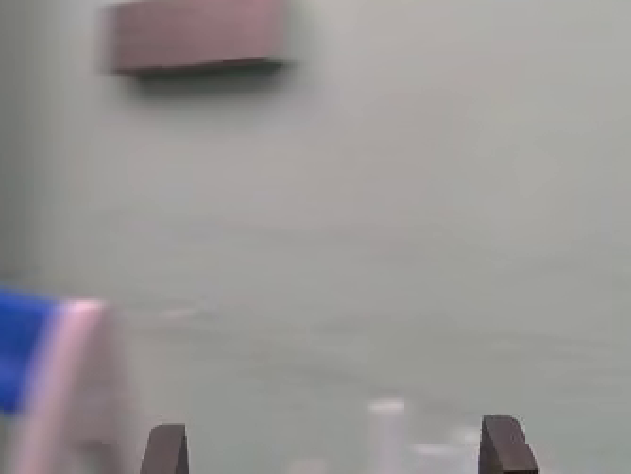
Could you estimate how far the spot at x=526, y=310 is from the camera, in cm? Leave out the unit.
67.7
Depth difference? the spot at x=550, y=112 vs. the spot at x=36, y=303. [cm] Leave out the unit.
21.1
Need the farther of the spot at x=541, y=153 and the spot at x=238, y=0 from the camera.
spot at x=238, y=0
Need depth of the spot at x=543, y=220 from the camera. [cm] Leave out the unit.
66.8
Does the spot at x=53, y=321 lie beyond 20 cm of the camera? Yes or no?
yes
